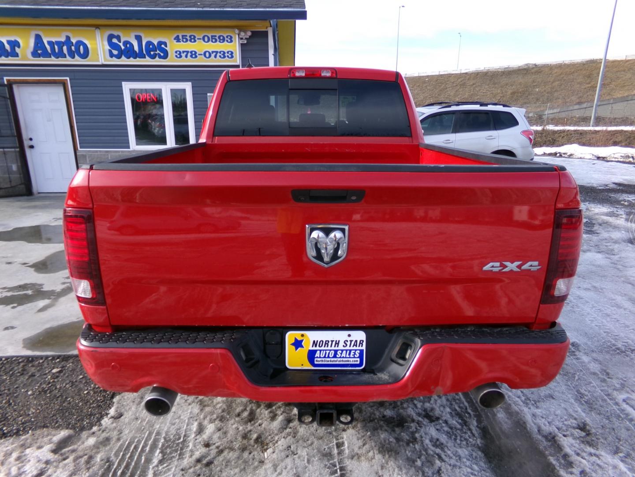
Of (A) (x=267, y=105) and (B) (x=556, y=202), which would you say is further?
(A) (x=267, y=105)

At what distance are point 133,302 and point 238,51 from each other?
27.9 feet

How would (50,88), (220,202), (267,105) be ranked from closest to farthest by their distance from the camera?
(220,202), (267,105), (50,88)

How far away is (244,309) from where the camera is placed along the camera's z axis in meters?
1.84

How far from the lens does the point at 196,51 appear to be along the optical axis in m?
9.05

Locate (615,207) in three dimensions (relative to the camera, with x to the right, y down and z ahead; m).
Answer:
(6.26, -0.64, 8.56)

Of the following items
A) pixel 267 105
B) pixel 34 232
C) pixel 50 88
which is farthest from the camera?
pixel 50 88

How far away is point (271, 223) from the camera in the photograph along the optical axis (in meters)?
1.70

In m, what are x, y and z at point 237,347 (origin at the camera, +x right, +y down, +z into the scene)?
(-0.36, 0.49, 1.82)

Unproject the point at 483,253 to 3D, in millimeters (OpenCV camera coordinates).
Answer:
(709, 65, 1748)

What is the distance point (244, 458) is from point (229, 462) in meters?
0.08

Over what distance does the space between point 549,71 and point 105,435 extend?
7656 cm

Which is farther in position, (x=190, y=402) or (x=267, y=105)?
(x=267, y=105)

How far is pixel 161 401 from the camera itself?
1894 mm

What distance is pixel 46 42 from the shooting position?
28.9 feet

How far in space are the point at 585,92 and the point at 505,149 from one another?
54.8 meters

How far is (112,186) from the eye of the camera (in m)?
1.66

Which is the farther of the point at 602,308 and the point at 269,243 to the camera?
the point at 602,308

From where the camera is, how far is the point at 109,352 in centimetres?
179

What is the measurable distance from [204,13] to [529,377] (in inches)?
351

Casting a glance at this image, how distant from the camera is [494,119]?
975 centimetres

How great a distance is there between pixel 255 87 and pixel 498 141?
780cm

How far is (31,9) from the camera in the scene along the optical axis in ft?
26.8
